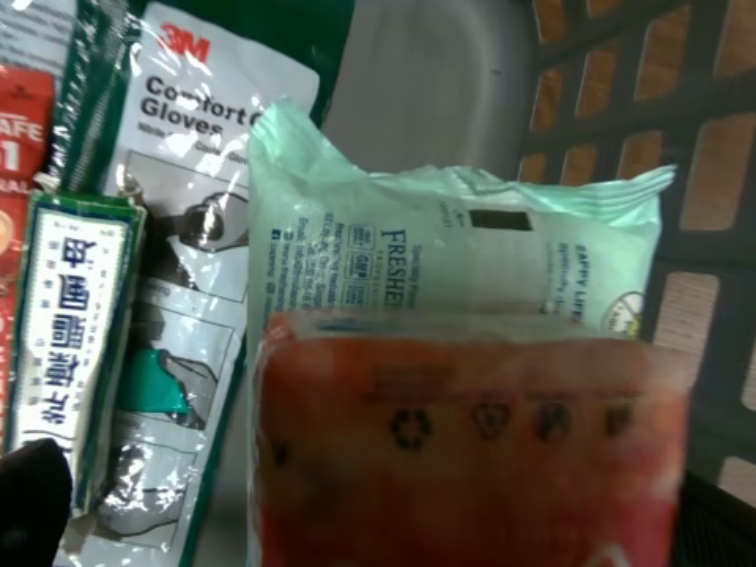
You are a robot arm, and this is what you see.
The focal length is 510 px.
Please report the distance between the fingertips and the pale green printed plastic packet at [422, 238]. I need it in cm. Reply in plain English.
Distance from the fingertips to the pale green printed plastic packet at [422, 238]: 4.5 cm.
